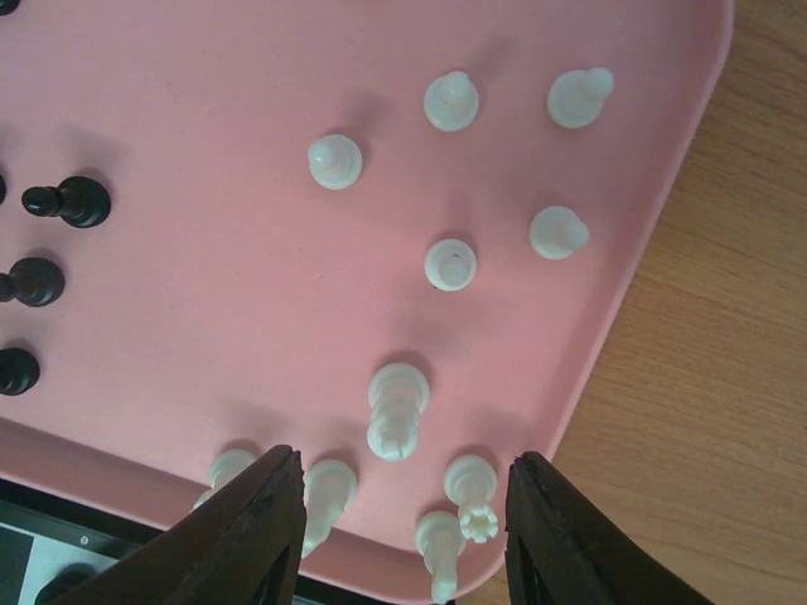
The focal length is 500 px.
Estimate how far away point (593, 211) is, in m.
0.151
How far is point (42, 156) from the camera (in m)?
0.150
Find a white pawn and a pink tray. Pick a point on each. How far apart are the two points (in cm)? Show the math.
White pawn: pixel (578, 93), depth ≈ 13.9 cm
Pink tray: pixel (236, 303), depth ≈ 15.8 cm
Gap in the image plane ≈ 11.9 cm
Depth gap = 15.8 − 13.9 = 1.9 cm
Distance = √(gap in the image plane² + depth gap²) = √(11.9² + 1.9²) = 12.1 cm
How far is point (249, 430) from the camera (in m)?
0.166
